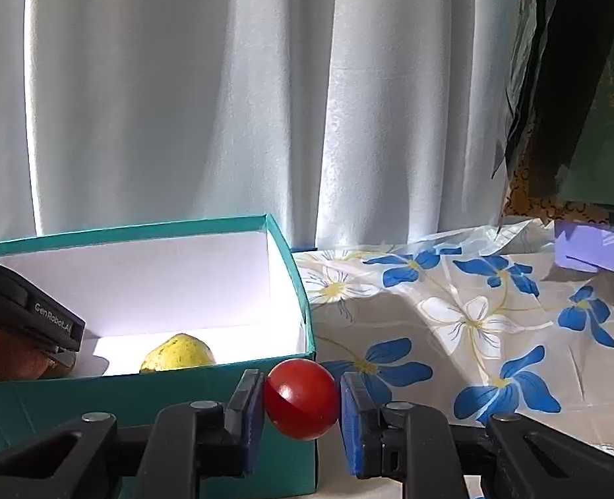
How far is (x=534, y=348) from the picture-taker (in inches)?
15.80

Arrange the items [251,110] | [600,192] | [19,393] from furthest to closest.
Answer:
[251,110]
[600,192]
[19,393]

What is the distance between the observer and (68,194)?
51.7 centimetres

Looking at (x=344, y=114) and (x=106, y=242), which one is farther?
(x=344, y=114)

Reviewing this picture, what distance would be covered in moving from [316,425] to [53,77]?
1.586 ft

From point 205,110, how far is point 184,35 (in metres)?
0.09

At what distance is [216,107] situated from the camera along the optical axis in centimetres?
53.0

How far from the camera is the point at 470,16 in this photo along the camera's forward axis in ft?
1.63

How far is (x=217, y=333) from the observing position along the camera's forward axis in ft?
1.45

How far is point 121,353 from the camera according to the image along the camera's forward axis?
0.41 m

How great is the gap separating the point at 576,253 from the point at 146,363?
0.39m

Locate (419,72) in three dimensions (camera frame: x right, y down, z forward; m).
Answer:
(0.125, -0.197, 0.516)

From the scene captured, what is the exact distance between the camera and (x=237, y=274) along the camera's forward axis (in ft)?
1.41

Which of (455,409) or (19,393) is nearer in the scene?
(19,393)

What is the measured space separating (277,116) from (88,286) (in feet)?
0.90

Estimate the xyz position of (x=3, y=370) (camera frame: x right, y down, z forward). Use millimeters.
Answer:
(-185, 72, 253)

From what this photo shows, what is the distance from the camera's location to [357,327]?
450 millimetres

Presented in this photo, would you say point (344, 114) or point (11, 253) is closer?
point (11, 253)

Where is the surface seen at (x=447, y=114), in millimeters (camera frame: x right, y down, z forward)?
(164, -158, 546)

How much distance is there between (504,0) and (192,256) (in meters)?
0.44

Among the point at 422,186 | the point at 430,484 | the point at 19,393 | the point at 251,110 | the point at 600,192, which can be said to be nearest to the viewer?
the point at 430,484

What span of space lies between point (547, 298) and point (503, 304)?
58 millimetres

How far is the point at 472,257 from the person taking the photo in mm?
581
